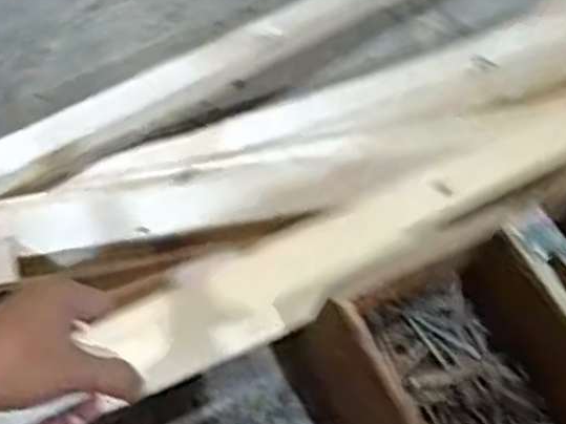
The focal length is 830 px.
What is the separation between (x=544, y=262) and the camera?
24.81 inches

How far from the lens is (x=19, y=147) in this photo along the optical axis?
26.24 inches

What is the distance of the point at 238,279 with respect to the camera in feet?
1.868

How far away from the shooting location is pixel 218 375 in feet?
2.294

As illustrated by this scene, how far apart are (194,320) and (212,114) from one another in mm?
264

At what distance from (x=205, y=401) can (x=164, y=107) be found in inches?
9.97

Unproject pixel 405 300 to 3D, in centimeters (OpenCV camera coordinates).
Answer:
(9.2, 6.6, 65.4)

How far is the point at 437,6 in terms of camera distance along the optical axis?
3.002 ft

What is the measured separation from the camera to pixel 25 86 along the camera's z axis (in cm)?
77.4

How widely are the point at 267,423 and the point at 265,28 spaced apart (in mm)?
351

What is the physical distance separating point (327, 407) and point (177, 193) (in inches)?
8.06

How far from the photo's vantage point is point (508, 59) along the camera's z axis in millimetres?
828

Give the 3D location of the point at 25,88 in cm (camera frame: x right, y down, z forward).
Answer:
(-24.7, -11.8, 77.4)

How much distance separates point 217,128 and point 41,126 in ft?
0.519

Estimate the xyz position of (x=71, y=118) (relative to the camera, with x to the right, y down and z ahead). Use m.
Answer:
(-0.179, -0.080, 0.690)

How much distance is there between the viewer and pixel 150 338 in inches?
20.90

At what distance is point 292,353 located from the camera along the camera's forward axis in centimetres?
69.5
